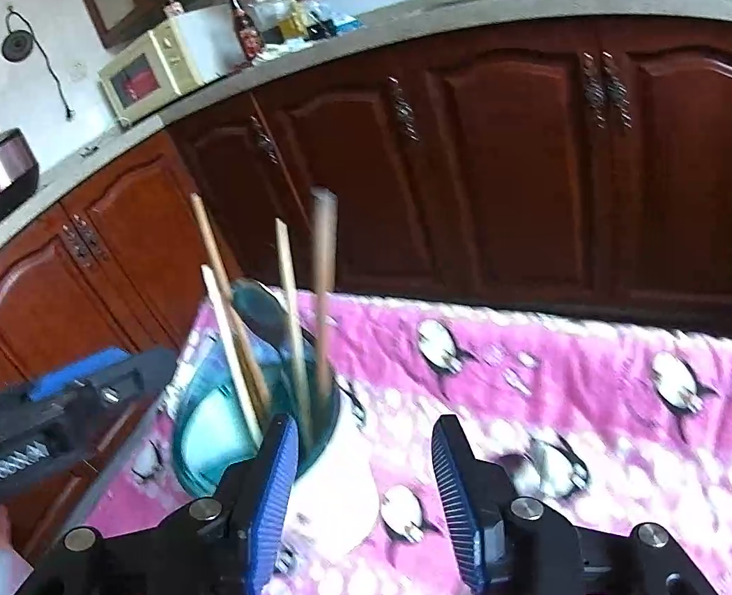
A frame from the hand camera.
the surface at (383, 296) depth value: 1288 millimeters
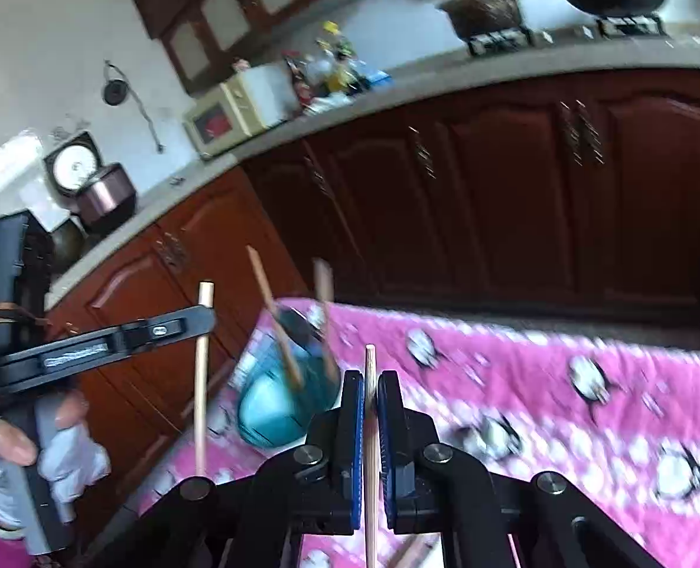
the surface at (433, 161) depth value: 926 millimeters
